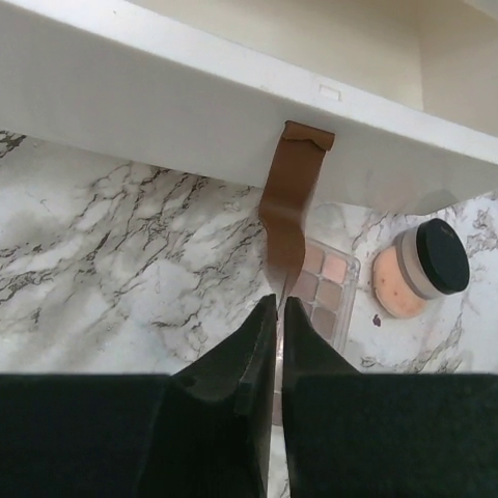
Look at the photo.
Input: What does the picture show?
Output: A dark two-fingered gripper reaches toward a brown strap on a white drawer, above a marbled surface with a makeup palette and a small round jar.
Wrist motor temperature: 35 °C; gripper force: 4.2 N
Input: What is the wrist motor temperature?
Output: 35 °C
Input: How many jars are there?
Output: There is one jar.
Input: If I'm looking through this camera, how far away is the brown pull strap at (295, 187)? No need to be exact. Tell me briefly.
Output: Estimated at 6 inches.
Input: how far to the pink palette at (323, 285) from the fingertips
No need to be exact. Tell me briefly.
Output: I estimate 6 inches.
Input: Is the robot's tool lined up with the brown pull strap at (295, 187), allowing 0.4 inches of error? Return a boolean.
Output: False
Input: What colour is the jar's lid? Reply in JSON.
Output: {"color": "black"}
